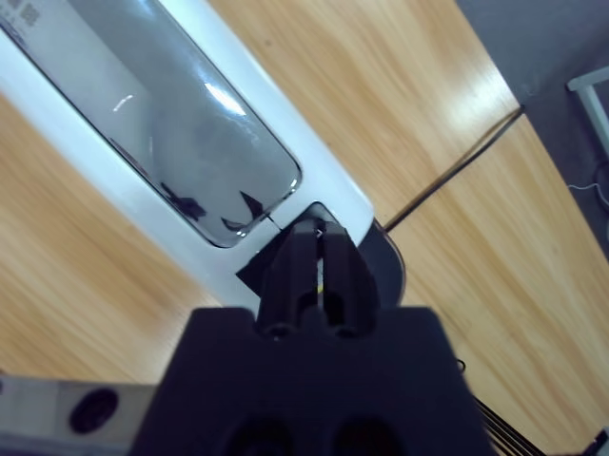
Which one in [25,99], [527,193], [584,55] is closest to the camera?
[25,99]

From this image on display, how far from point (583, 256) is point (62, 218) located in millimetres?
707

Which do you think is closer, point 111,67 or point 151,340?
point 111,67

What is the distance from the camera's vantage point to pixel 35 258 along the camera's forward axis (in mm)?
287

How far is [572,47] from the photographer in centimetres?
122.4

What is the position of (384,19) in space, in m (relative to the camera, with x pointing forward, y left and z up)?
(0.332, -0.086, 0.264)

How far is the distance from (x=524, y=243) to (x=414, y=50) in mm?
308

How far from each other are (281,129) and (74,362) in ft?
1.171

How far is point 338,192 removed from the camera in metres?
0.133

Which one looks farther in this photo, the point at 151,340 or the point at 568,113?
the point at 568,113

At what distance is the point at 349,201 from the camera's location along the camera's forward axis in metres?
0.136

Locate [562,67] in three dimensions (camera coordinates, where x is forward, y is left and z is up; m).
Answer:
(1.223, -1.124, 0.783)

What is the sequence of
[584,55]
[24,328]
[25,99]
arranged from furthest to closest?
[584,55] > [24,328] > [25,99]

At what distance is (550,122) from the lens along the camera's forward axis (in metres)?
1.238

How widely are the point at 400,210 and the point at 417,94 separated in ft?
0.476

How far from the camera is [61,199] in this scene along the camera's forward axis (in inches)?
11.28

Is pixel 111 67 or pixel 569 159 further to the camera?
pixel 569 159

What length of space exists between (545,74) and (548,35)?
0.575ft

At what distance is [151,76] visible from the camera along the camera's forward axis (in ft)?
0.350

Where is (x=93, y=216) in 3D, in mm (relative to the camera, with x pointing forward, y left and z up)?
(295, 229, 27)

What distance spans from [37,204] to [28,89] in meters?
0.252

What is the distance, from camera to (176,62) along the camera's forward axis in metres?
0.108

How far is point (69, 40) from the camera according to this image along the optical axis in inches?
3.86
